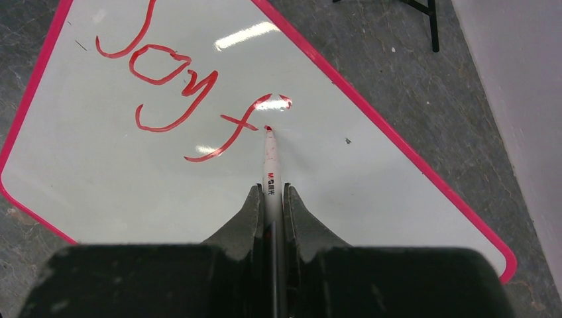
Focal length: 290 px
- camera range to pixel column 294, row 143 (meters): 0.190
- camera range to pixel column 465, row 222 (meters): 0.195
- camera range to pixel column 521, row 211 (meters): 0.491
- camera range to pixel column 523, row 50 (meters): 0.438
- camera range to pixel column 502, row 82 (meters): 0.479
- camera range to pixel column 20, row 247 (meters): 0.279
